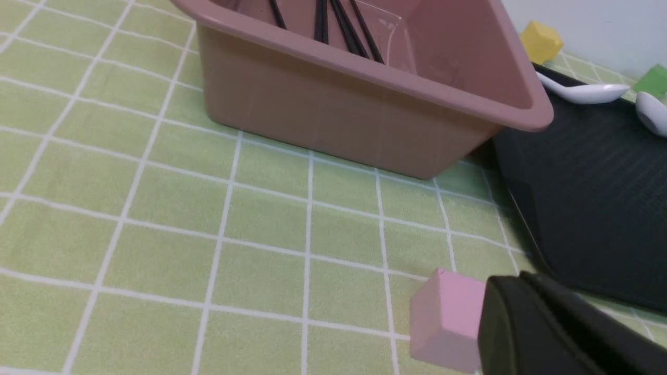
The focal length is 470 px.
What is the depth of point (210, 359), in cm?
20.6
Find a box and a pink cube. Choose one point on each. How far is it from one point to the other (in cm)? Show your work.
Box: at (338, 99), depth: about 26.7 cm
Pink cube: at (450, 320), depth: about 22.6 cm
Gap in the image plane: about 12.6 cm
Depth gap = 26.7 - 22.6 = 4.1 cm
Total distance = sqrt(gap in the image plane^2 + depth gap^2) = sqrt(12.6^2 + 4.1^2) = 13.3 cm
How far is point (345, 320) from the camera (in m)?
0.243
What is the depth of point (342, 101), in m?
0.269
